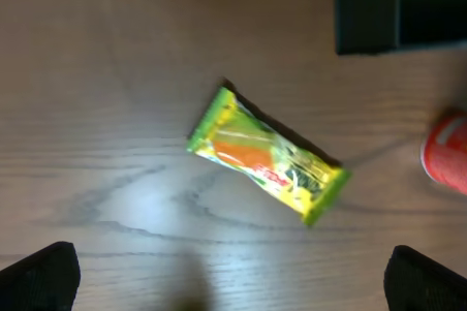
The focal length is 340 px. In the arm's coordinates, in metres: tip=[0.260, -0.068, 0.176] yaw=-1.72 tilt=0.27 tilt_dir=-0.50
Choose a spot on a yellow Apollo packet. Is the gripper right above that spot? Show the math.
Yellow Apollo packet: at (235, 141)
Spot straight below the gripper: (207, 142)
Gap right in the picture ≈ 0.021 m
Gap up in the picture ≈ 0.001 m
Picture right, in the arm's axes = (cos(yaw), sin(yaw)) = (cos(-1.72), sin(-1.72)) = (-0.149, -0.989)
Picture up, in the arm's axes = (-sin(yaw), cos(yaw)) = (0.989, -0.149)
Move = gap right × picture right + gap up × picture up = 0.021 × (-0.149, -0.989) + 0.001 × (0.989, -0.149) = (-0.002, -0.021) m
Goal = tip + move = (0.260, -0.068) + (-0.002, -0.021) = (0.258, -0.089) m
Distance to move = √((-0.002)² + (-0.021)²) = 0.021 m
Lined up (within 0.02 m)? 0.021 ≥ 0.02, so no
